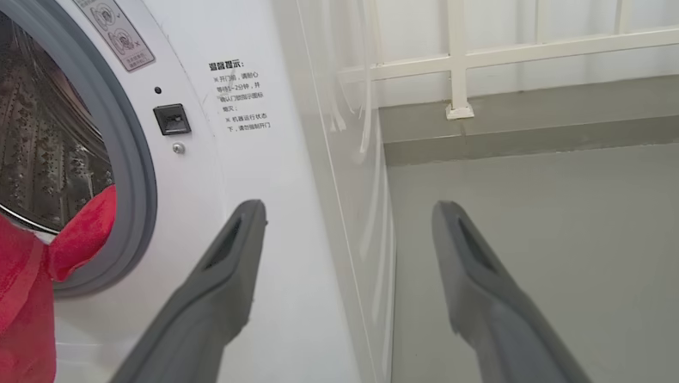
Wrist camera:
Question: Work out how far the spot at (605, 161) is from the white railing at (560, 42). Measure in inches. No need to be exact.
Answer: 14 in

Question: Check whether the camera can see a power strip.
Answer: No

